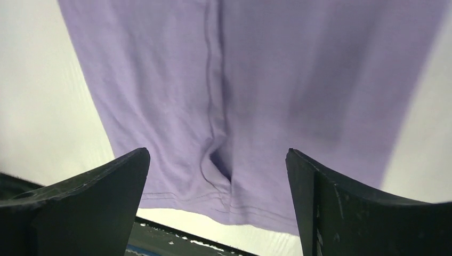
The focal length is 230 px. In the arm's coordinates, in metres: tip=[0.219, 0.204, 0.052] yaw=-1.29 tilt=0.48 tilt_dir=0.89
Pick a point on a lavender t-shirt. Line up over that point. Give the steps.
Lavender t-shirt: pixel (231, 81)
Where the gripper would land: (230, 127)
Gap right in the picture ≈ 0.000 m
Gap up in the picture ≈ 0.037 m
Picture right, in the arm's axes = (cos(yaw), sin(yaw)) = (cos(-1.29), sin(-1.29)) = (0.277, -0.961)
Picture up, in the arm's axes = (-sin(yaw), cos(yaw)) = (0.961, 0.277)
Move = gap right × picture right + gap up × picture up = 0.000 × (0.277, -0.961) + 0.037 × (0.961, 0.277) = (0.036, 0.010) m
Goal = tip + move = (0.219, 0.204) + (0.036, 0.010) = (0.255, 0.214) m
Length of the move = √(0.036² + 0.010²) = 0.037 m
Lined up already (within 0.02 m)? 0.037 ≥ 0.02, so no
